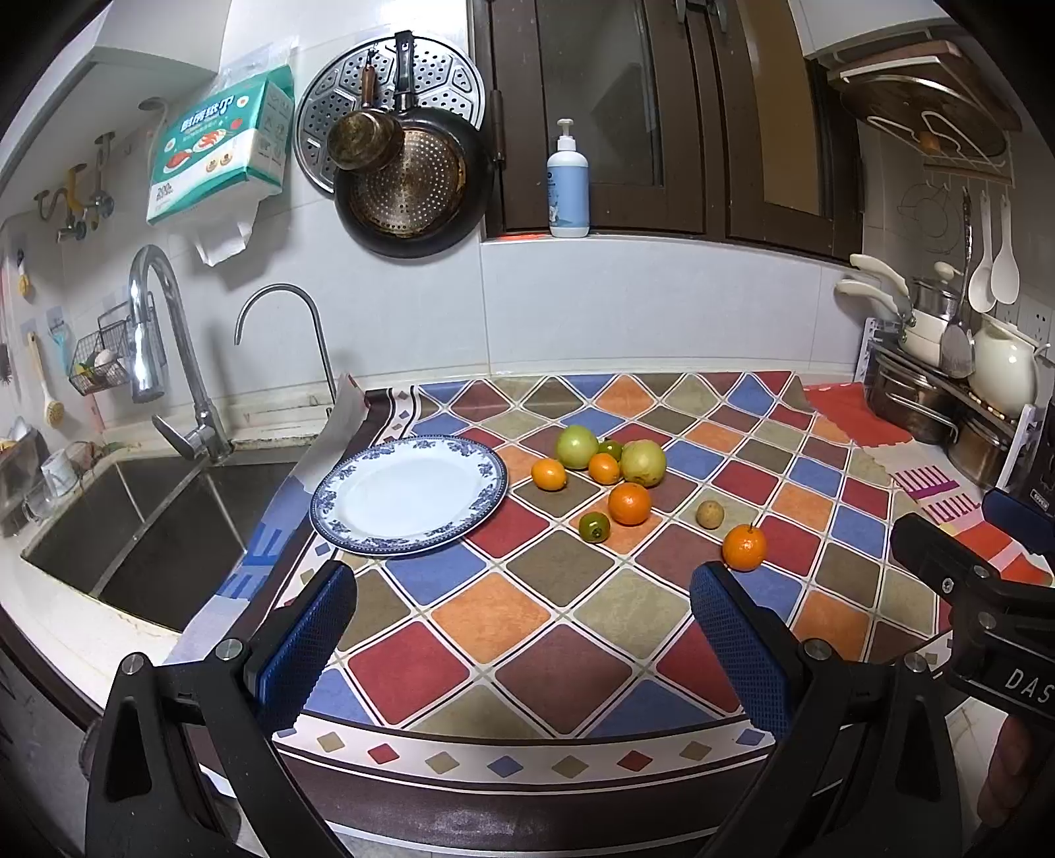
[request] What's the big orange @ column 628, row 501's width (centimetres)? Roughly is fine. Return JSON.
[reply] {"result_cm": 4}
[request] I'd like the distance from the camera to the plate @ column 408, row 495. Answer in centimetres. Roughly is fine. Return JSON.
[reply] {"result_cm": 42}
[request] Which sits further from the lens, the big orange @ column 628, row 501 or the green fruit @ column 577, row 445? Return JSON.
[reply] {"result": "green fruit"}
